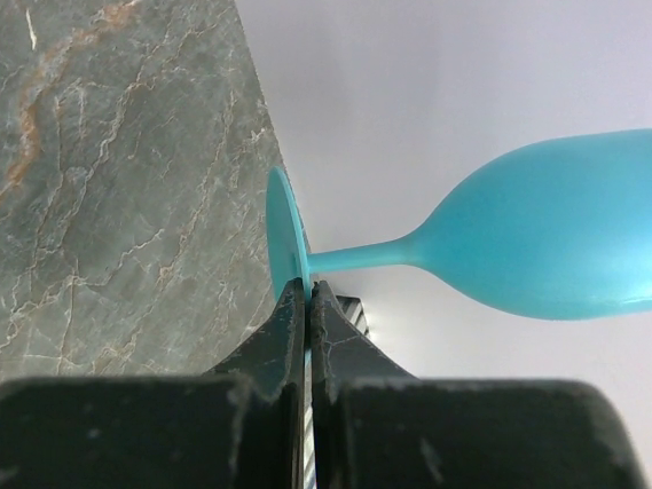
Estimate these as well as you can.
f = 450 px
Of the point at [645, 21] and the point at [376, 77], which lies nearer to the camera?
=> The point at [645, 21].
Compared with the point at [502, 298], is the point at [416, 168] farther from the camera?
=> Yes.
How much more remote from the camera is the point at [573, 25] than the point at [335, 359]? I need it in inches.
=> 7.6 inches.
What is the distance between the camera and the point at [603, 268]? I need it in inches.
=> 5.1 inches.
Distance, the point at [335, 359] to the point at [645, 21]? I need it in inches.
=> 11.9 inches.
